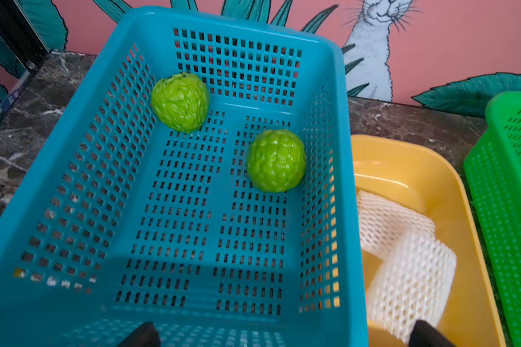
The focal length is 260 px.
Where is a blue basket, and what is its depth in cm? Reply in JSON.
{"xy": [39, 344], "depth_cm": 15.8}
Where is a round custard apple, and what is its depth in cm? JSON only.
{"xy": [276, 160], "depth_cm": 28.2}
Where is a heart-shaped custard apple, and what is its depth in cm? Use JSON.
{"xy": [181, 101], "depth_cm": 30.9}
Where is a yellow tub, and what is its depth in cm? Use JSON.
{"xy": [474, 284], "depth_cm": 25.8}
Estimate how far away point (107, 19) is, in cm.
38.1
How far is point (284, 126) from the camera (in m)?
0.389
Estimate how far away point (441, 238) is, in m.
0.309
